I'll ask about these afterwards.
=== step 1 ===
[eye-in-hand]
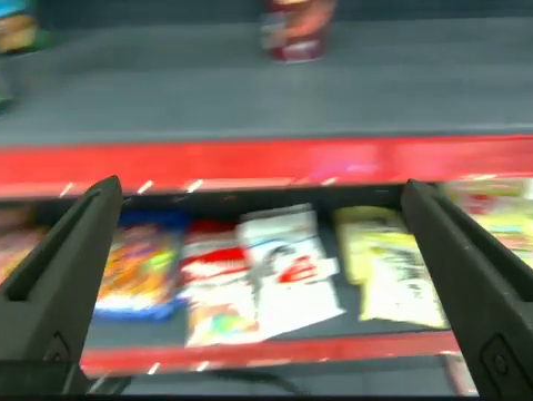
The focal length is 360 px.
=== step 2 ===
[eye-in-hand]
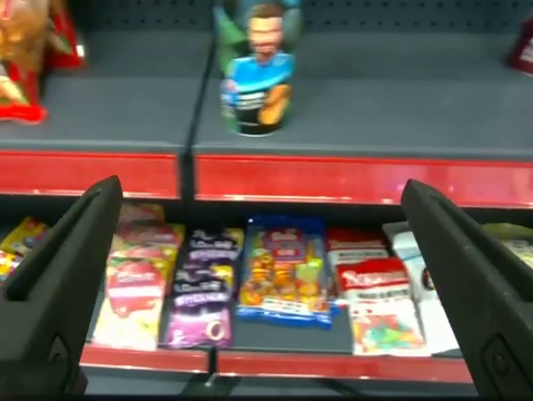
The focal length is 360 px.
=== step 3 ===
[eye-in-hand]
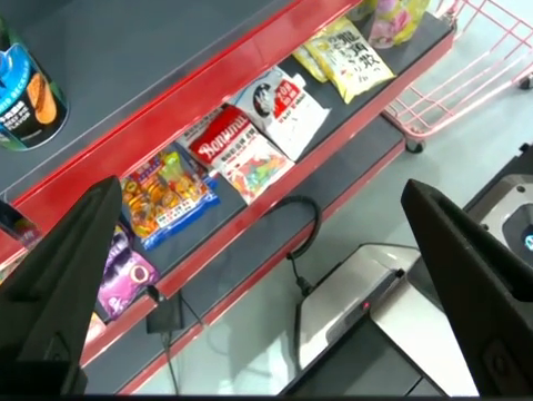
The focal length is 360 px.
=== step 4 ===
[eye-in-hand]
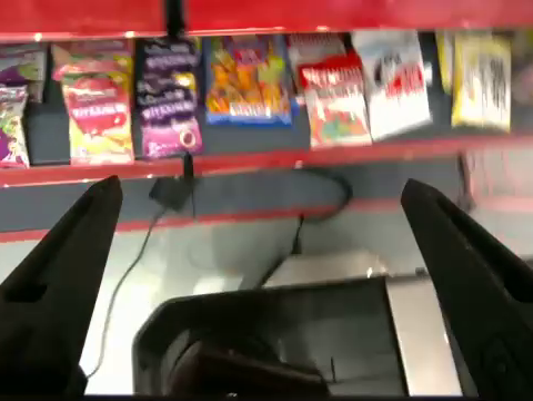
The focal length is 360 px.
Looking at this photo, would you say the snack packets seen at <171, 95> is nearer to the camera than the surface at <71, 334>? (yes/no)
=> No
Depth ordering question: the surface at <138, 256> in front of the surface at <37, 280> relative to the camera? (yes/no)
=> No
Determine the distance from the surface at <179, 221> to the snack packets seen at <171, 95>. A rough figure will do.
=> 18 in
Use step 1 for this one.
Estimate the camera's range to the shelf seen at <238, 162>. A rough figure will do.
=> 13 in
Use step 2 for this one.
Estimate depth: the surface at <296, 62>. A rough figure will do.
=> 18 in
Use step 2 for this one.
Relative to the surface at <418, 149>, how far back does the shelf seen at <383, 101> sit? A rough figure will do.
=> 3 in
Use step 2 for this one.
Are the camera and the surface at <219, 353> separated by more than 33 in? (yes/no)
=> No
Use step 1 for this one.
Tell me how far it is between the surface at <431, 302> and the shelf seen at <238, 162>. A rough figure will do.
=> 20 in
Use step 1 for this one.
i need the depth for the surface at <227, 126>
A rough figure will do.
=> 13 in
